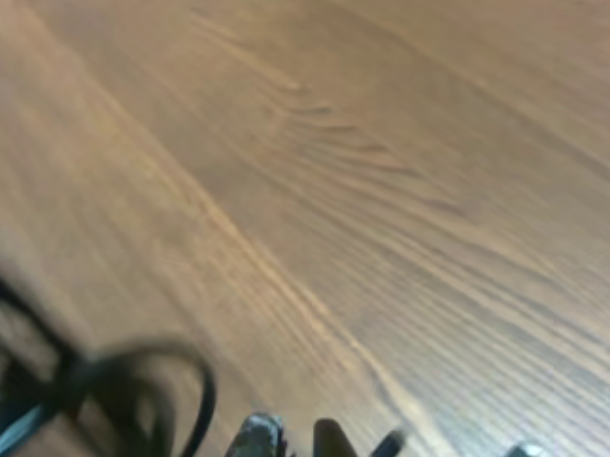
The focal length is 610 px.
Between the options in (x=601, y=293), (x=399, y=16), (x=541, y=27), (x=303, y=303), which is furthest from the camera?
(x=399, y=16)

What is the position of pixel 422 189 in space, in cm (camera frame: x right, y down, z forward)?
(8.7, -2.9, 45.3)

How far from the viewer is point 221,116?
20.93 inches

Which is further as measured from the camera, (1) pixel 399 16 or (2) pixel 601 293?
(1) pixel 399 16

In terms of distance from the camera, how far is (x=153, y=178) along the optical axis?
0.518 metres

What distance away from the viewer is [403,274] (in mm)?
425

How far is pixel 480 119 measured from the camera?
0.469 meters

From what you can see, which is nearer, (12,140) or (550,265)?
(550,265)

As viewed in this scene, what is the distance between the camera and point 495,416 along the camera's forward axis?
0.370m

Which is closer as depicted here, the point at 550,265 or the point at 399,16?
the point at 550,265

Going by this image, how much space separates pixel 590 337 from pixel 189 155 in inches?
13.17

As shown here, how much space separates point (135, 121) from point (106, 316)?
185mm

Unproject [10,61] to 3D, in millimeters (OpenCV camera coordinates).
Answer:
(-308, -175, 637)

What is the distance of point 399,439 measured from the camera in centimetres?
37.7

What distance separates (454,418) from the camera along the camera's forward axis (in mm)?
375

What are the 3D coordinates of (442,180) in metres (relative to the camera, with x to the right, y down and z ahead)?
(0.102, -0.036, 0.452)

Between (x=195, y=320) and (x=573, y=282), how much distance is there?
0.260 m

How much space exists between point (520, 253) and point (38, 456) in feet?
1.183

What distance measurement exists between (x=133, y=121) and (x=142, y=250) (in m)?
0.135

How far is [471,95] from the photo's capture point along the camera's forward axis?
1.578 feet

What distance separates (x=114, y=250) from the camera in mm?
493

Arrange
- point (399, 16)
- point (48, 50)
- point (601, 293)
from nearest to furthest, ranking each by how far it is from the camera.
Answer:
point (601, 293) < point (399, 16) < point (48, 50)

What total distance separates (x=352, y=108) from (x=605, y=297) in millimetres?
238
